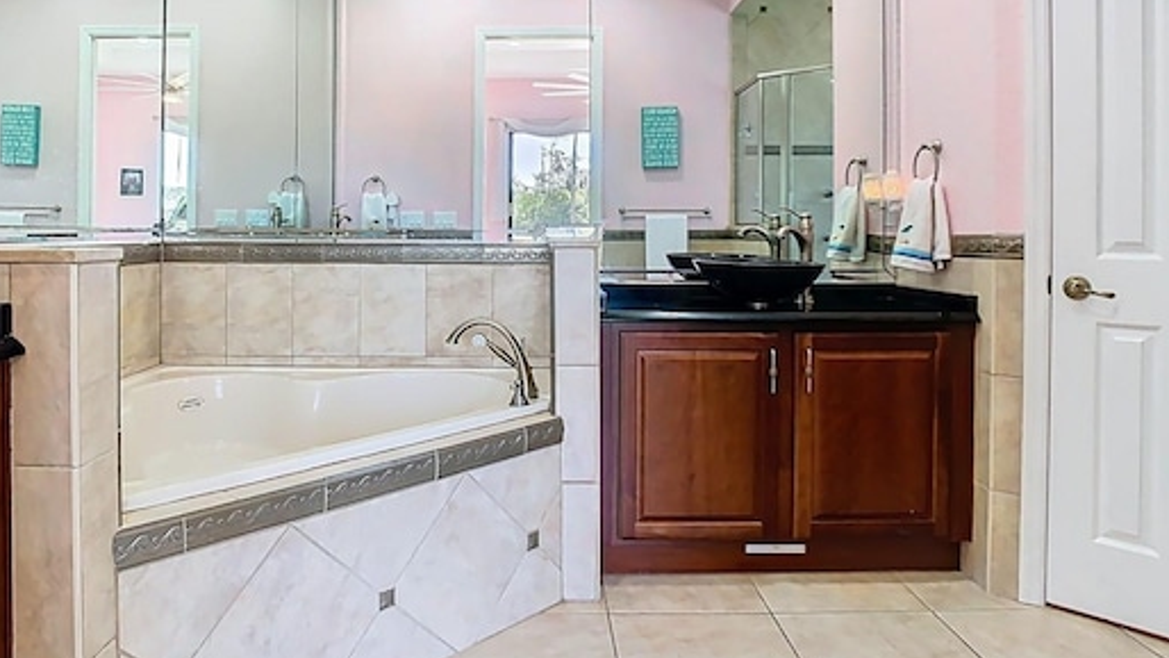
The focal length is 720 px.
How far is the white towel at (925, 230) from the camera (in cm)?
241.0
